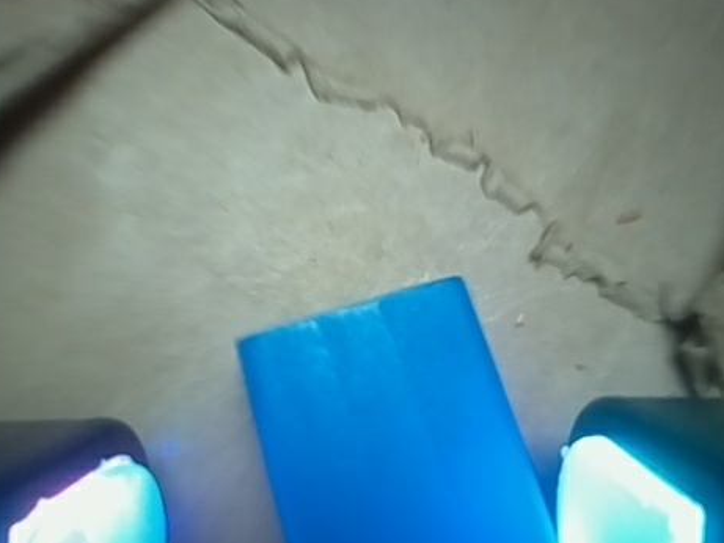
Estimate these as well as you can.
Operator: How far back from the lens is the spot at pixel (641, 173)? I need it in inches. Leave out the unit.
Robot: 3.4
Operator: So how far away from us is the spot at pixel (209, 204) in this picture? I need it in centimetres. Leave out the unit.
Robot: 7.6
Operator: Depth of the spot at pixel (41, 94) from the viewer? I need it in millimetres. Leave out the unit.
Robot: 77
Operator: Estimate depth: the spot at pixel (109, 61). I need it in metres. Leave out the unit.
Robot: 0.080
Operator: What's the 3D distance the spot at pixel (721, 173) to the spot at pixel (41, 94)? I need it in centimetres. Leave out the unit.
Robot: 11.3
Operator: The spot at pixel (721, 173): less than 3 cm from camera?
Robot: Nope
